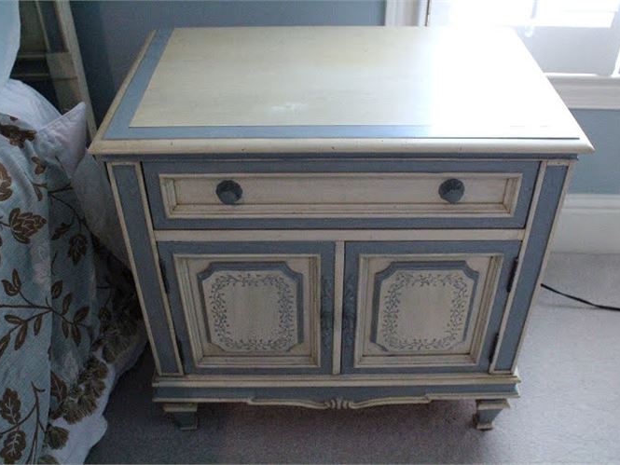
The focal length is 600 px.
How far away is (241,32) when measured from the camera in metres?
1.14

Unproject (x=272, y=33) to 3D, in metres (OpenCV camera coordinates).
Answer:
(-0.07, -0.38, 1.14)

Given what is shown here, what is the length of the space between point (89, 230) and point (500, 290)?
2.51 feet

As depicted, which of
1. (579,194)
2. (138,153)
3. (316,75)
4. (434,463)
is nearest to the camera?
(138,153)

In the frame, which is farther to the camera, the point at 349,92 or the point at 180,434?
the point at 180,434

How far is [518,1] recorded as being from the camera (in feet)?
4.27

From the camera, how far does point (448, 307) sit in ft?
3.33

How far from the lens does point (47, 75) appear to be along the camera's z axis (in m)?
1.24

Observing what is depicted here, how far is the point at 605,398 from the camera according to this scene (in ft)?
4.18

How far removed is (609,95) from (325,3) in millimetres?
690

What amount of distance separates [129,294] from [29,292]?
35 centimetres

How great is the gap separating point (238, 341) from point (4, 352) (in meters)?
0.37

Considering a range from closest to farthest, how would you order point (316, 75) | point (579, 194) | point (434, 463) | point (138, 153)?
point (138, 153) → point (316, 75) → point (434, 463) → point (579, 194)

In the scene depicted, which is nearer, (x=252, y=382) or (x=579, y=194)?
(x=252, y=382)

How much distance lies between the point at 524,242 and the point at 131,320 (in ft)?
2.75

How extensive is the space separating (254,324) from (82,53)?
28.4 inches

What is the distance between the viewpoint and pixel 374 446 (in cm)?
119

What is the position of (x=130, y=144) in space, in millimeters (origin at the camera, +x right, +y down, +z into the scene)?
(-243, -118, 812)

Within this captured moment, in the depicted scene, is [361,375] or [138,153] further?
[361,375]

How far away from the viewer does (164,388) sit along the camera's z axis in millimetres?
1131

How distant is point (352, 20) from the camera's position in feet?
4.19

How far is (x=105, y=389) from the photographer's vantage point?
1196 mm

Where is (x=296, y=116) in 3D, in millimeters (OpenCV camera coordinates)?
(-19, -168, 866)
